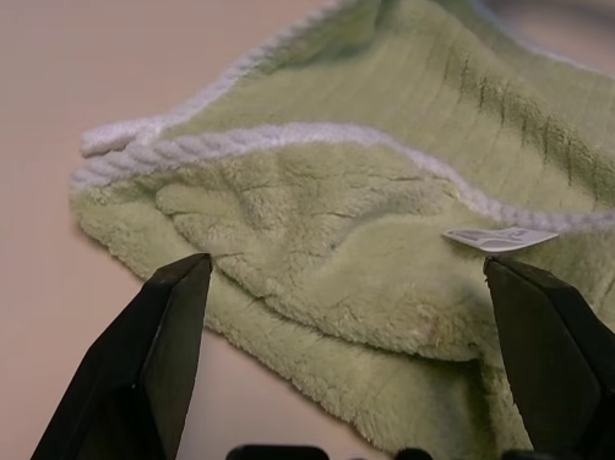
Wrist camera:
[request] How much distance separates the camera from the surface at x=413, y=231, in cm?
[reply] 17.6cm
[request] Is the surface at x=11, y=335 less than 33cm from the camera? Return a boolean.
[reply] True
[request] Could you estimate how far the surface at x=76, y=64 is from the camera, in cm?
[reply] 27.6cm
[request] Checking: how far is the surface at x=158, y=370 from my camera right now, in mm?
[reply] 84mm
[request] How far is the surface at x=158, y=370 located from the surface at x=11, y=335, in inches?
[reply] 4.1in
